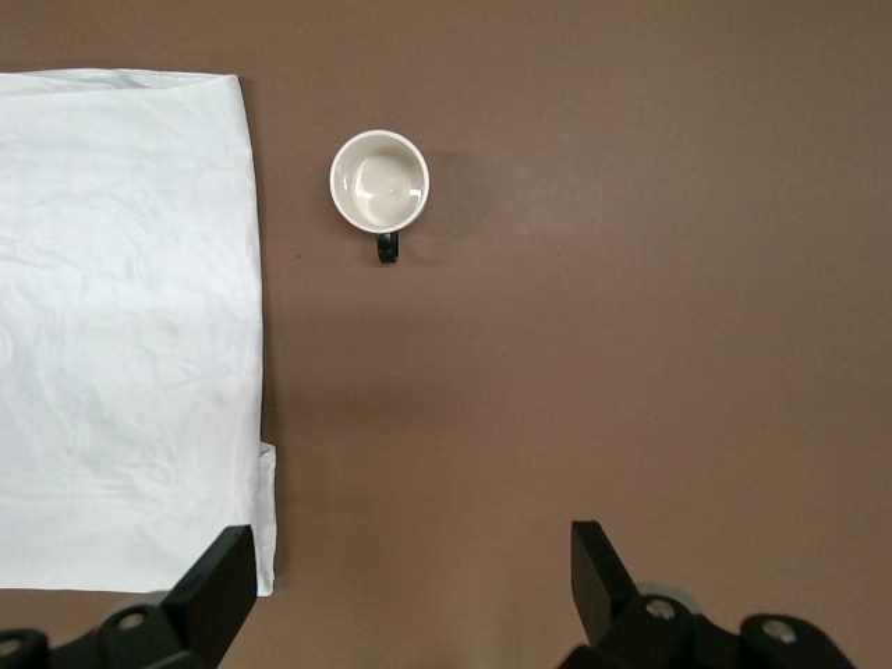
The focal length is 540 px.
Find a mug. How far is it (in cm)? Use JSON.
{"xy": [379, 180], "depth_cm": 58.5}
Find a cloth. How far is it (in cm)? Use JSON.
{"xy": [127, 321], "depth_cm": 61.2}
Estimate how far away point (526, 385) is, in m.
0.625
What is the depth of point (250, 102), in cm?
58.4
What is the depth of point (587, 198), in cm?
58.9
